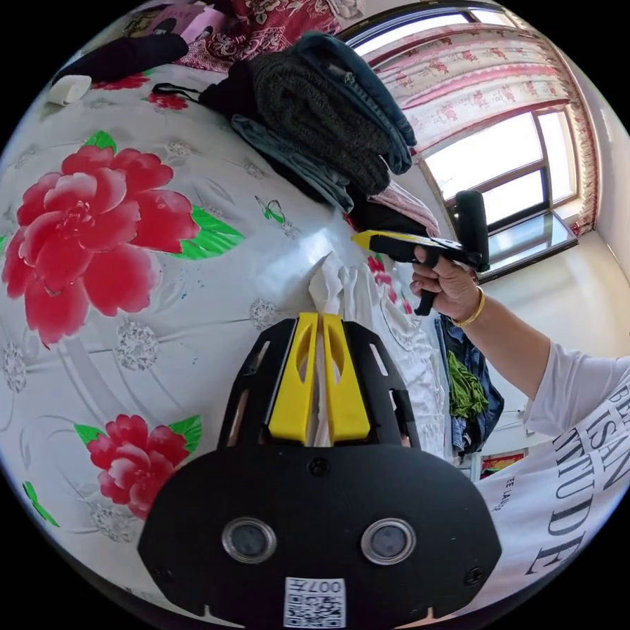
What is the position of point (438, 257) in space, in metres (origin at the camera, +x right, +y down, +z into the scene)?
(0.148, -0.069, 0.203)

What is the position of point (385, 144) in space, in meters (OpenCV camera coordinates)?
(0.130, -0.323, 0.274)

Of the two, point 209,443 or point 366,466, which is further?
point 209,443

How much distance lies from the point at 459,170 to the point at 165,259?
246.3 centimetres

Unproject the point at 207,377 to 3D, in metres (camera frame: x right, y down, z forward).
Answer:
(-0.087, 0.050, 0.142)

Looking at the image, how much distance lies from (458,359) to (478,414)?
0.355 metres

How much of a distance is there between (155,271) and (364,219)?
50.0 cm

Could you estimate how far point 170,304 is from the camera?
0.135 metres

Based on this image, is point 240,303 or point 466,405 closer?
point 240,303

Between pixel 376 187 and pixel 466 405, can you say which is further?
pixel 466 405

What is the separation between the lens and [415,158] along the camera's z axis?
1.186 metres

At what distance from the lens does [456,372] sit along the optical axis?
84.9cm

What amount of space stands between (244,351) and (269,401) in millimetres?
114

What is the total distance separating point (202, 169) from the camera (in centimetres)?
18.6

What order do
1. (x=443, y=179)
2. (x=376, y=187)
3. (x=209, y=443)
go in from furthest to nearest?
1. (x=443, y=179)
2. (x=376, y=187)
3. (x=209, y=443)

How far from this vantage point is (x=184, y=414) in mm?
119

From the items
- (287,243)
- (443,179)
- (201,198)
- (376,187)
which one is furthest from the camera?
(443,179)

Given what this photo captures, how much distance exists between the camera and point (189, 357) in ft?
0.447

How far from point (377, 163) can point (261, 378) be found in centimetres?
46.3

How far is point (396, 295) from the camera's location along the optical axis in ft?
1.808

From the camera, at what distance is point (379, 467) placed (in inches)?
1.75

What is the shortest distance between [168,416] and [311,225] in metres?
0.333

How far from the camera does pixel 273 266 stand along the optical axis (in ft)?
0.761
